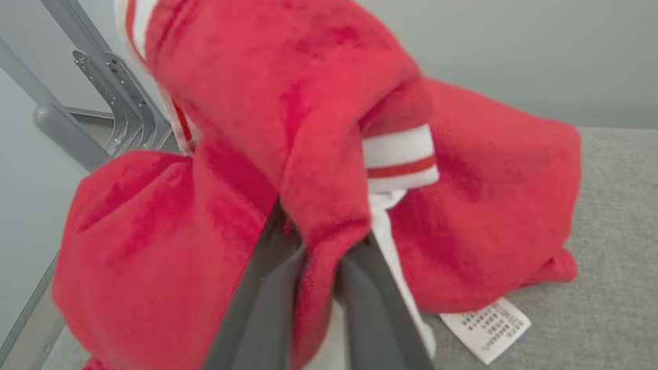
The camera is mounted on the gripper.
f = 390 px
Prompt: Taking 0.3 metres as the threshold, is the white care label beyond it from the camera? If it isn't there, say "absent".
Response: nope

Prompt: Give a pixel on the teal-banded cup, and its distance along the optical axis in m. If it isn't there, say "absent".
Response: absent

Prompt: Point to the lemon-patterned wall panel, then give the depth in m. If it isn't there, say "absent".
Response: absent

